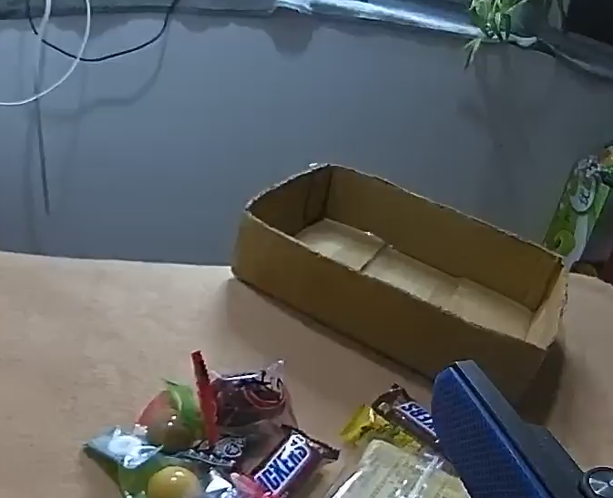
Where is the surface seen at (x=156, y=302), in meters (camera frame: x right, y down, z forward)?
(-0.112, 0.041, 0.409)

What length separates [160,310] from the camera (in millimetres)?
402

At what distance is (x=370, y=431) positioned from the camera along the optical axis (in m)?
0.335

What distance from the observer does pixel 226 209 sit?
88.6 cm

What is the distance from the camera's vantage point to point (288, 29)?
2.488 ft

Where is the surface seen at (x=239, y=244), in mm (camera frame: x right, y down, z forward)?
(-53, -4, 443)

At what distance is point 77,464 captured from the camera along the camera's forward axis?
0.273 meters

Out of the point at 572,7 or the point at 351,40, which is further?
the point at 572,7

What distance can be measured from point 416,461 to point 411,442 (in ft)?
0.124

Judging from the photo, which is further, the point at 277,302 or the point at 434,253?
the point at 434,253

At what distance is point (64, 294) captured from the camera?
388mm

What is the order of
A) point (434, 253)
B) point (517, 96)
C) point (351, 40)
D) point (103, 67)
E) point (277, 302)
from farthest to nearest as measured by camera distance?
point (517, 96) > point (351, 40) > point (103, 67) > point (434, 253) > point (277, 302)

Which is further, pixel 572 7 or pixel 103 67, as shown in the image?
pixel 572 7

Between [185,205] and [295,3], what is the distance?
35.5 cm

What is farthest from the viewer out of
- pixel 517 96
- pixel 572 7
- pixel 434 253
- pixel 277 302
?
pixel 572 7

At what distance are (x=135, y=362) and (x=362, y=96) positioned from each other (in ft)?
2.005

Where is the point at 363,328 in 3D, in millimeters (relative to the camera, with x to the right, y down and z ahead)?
(43, 58, 411)

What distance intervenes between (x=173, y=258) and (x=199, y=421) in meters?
0.633

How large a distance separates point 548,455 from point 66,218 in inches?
33.75

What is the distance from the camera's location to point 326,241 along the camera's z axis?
0.532 m

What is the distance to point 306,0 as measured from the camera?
0.738 metres

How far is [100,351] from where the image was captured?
1.147 ft

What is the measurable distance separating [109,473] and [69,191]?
0.630 meters
